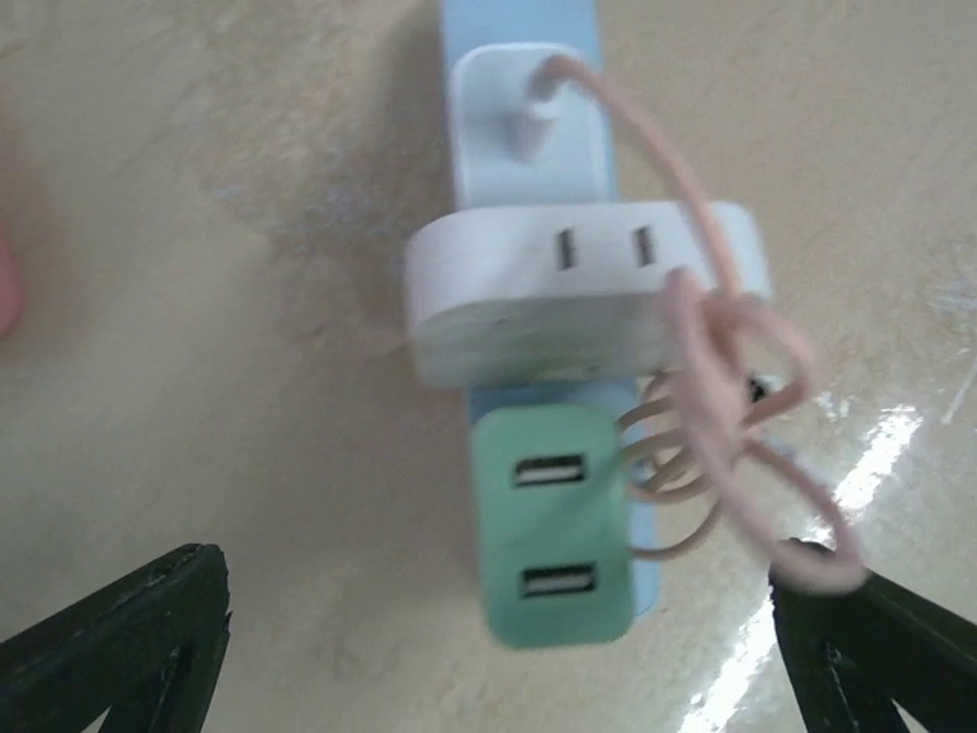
the mint-green USB charger plug span ... 4.0 cm.
grip width for the mint-green USB charger plug ... 2.5 cm.
depth of the mint-green USB charger plug ... 9.9 cm.
3D dist the mint-green USB charger plug at [551, 497] to the white adapter at [527, 293] ... 3.4 cm.
